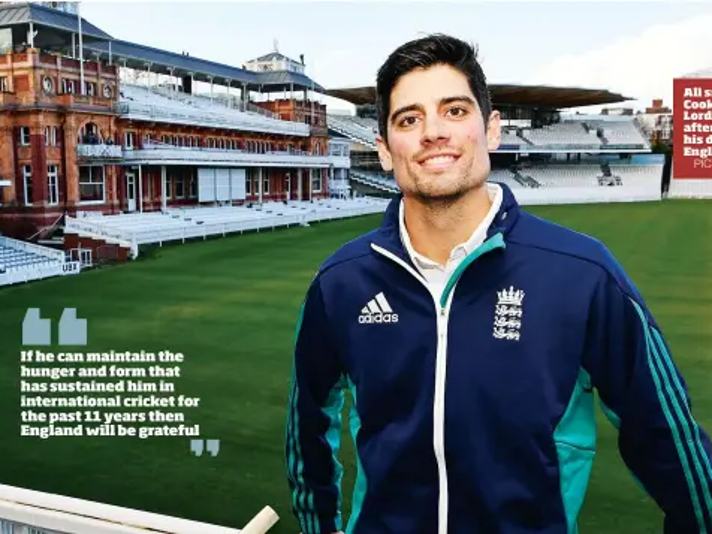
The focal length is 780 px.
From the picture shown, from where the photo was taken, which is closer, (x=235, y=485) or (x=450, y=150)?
(x=450, y=150)

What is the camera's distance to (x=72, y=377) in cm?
366

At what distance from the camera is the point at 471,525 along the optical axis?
935 millimetres

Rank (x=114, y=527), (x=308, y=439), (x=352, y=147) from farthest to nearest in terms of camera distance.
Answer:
(x=352, y=147), (x=114, y=527), (x=308, y=439)

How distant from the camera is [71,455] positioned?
11.3 feet

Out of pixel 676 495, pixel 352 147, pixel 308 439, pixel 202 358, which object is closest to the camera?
pixel 676 495

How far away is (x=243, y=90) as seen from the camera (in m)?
13.8

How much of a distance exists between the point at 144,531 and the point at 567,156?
20539mm

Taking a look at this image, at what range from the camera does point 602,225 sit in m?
11.9

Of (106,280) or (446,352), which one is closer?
(446,352)

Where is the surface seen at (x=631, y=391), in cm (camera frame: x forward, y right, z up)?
(86, 31, -14)

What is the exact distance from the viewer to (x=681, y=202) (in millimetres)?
10846

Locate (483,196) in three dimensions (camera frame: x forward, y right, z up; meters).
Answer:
(0.96, 0.16, 0.09)

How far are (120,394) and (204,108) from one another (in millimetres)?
10549

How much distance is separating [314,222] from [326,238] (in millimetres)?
1304

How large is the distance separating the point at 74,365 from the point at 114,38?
4.01 meters

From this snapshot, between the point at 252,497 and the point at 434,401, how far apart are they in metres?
2.30

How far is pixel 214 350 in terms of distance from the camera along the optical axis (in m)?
4.93

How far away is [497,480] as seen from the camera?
0.91 metres

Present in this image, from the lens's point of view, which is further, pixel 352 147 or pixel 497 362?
pixel 352 147

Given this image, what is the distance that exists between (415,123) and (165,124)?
1137 centimetres

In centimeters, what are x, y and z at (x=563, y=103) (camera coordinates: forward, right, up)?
(1558, 416, 327)

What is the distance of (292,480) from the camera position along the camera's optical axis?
1.15 metres
